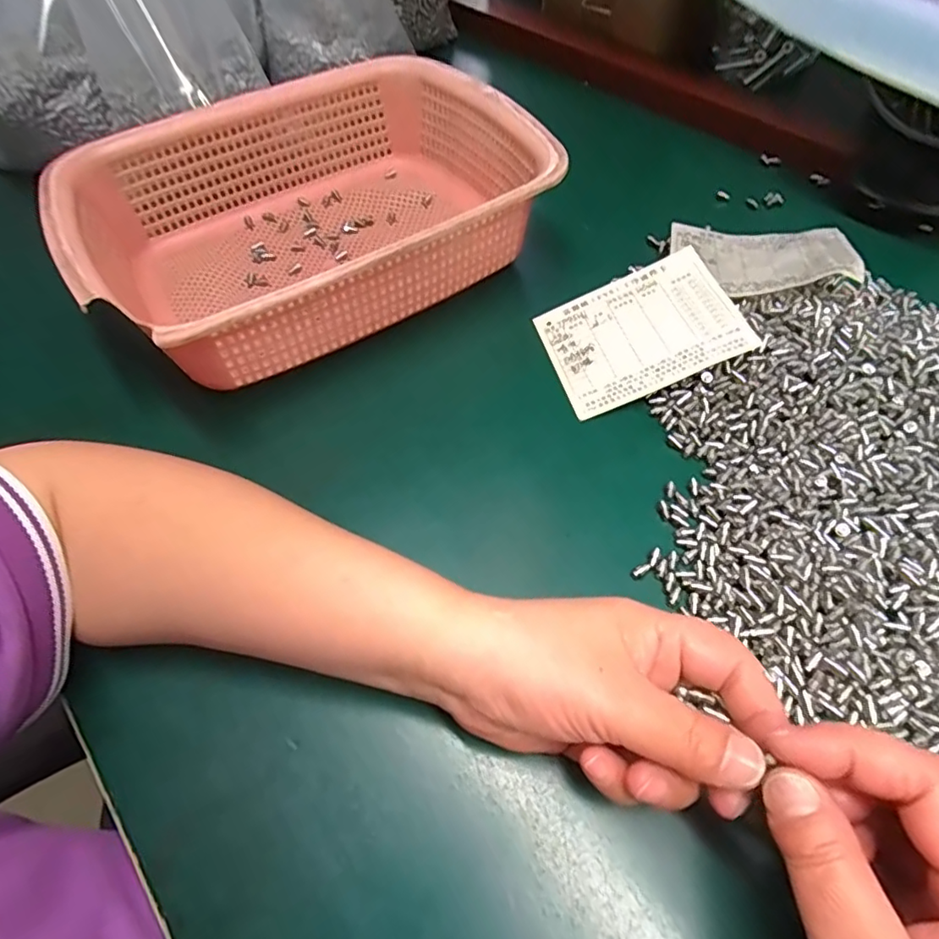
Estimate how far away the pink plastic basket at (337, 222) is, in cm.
39.5
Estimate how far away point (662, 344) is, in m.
0.347
